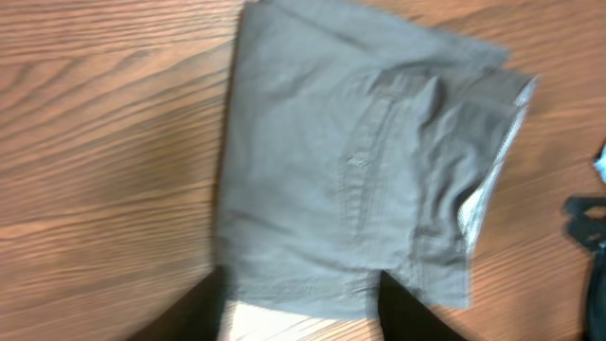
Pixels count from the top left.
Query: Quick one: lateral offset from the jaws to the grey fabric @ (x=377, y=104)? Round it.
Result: right: 7 cm
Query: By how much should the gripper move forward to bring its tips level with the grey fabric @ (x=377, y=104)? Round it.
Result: 24 cm
